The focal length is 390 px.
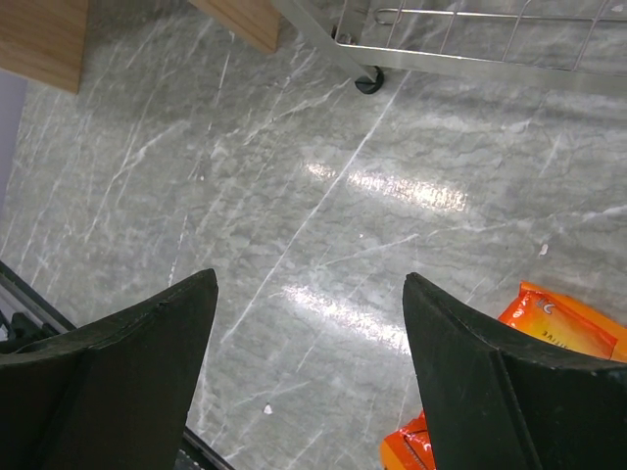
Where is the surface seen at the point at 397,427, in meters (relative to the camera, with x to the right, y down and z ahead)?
(0.057, 0.145, 0.285)

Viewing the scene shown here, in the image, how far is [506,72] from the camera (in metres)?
0.22

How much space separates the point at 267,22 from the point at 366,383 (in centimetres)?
33.3

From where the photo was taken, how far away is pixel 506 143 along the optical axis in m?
0.26

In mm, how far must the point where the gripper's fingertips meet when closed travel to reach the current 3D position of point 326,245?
179

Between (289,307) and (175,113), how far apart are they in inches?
10.75

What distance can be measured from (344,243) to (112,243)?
1.129 ft

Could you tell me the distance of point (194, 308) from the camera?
0.405 feet

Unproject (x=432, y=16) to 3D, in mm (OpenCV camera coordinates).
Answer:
(86, -166, 293)

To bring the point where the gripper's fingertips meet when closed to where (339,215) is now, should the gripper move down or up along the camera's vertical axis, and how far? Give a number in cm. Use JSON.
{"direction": "up", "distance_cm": 3.3}

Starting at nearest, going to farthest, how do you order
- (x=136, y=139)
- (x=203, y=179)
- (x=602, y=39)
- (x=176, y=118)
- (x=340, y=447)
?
(x=602, y=39) → (x=340, y=447) → (x=203, y=179) → (x=176, y=118) → (x=136, y=139)

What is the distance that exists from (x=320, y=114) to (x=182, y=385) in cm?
27.6

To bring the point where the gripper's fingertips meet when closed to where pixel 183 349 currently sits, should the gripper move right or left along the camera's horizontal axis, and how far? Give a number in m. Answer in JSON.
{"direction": "left", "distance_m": 0.036}

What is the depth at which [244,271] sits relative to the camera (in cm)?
37.5

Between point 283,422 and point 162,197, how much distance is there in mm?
284

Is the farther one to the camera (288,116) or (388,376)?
(288,116)

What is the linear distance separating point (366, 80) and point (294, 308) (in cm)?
20.1

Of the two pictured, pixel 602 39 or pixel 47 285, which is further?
pixel 47 285

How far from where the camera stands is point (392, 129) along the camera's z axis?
30.4cm

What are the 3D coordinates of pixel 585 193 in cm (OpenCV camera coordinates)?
(16.2, -2.4, 23.4)

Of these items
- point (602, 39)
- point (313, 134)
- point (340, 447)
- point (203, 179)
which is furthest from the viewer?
point (203, 179)

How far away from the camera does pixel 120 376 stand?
80 mm

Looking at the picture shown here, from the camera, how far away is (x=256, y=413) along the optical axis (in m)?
0.36

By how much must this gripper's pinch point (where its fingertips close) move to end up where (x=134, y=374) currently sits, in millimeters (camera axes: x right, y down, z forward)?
(-36, 13, -63)

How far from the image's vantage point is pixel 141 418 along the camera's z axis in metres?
0.09

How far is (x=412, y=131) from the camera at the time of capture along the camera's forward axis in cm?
29.5
